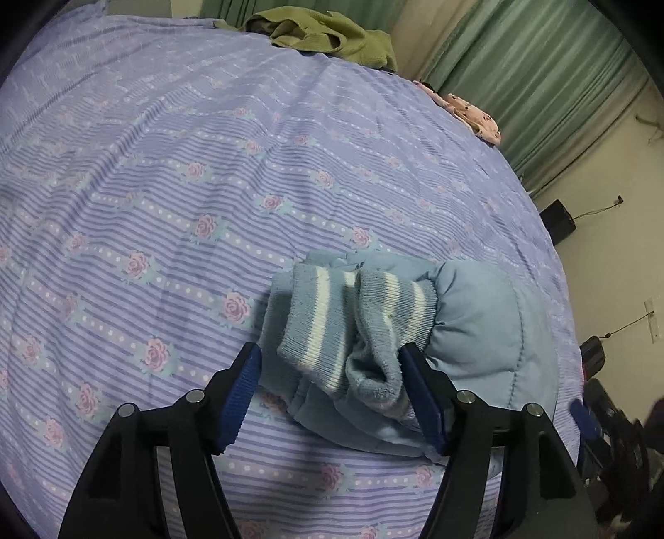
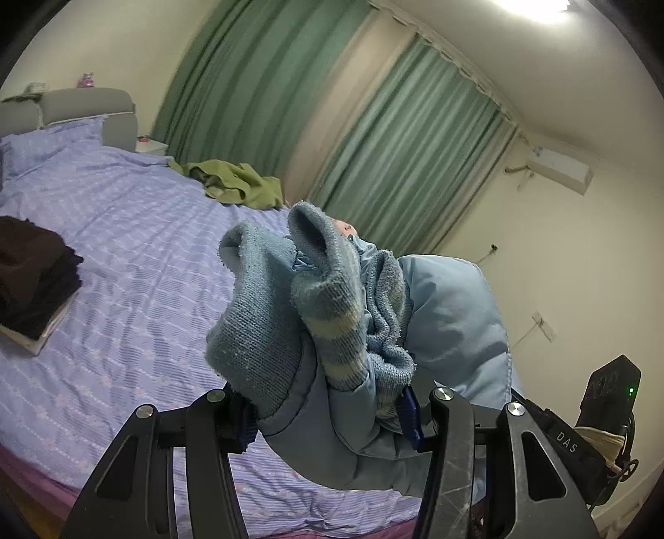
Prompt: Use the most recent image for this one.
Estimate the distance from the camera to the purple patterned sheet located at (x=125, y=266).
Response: 22.2 in

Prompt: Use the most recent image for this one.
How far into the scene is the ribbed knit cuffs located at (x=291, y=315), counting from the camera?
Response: 3.4 in

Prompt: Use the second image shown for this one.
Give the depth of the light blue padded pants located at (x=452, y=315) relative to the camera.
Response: 4.8 in

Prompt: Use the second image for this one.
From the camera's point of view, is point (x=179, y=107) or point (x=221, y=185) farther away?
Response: point (x=179, y=107)

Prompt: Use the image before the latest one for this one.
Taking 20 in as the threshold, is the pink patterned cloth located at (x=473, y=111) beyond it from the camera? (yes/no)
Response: yes

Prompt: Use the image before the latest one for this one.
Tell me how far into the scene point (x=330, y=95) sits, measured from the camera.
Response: 13.8 in

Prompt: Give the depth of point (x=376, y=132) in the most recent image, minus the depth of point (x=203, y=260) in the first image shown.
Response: 72.9 in

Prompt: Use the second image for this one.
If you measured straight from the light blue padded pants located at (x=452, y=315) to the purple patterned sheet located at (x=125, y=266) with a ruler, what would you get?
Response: 31.0 in

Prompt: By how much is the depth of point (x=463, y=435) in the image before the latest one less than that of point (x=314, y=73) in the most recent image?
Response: 63.2 in

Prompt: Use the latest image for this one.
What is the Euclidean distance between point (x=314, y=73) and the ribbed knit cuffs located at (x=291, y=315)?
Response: 94.6 in

